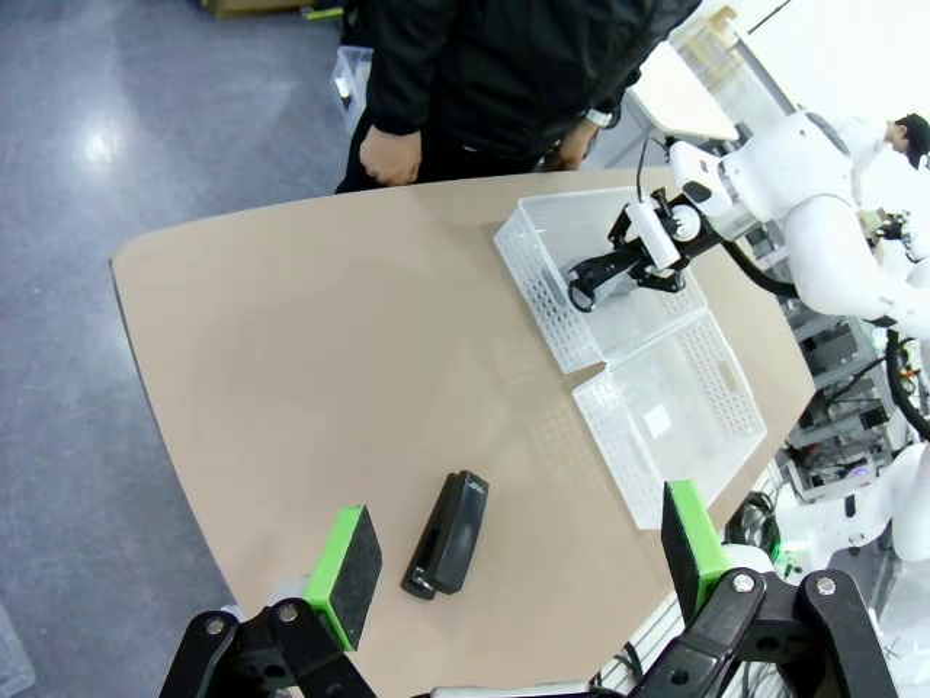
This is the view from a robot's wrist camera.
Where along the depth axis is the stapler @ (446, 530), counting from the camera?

Somewhere near 428 mm.

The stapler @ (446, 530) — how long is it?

I'd put the stapler @ (446, 530) at 120 mm.

